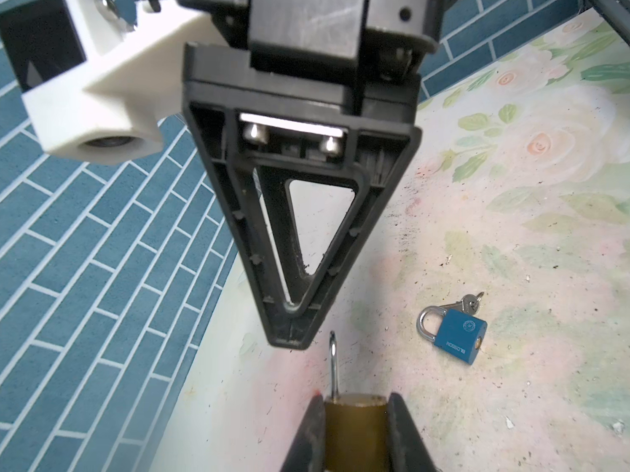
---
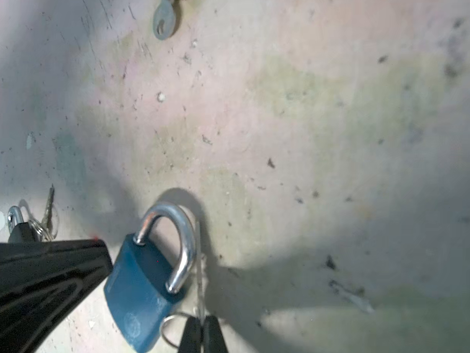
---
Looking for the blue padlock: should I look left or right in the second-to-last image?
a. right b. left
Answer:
a.
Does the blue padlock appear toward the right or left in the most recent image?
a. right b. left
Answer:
b.
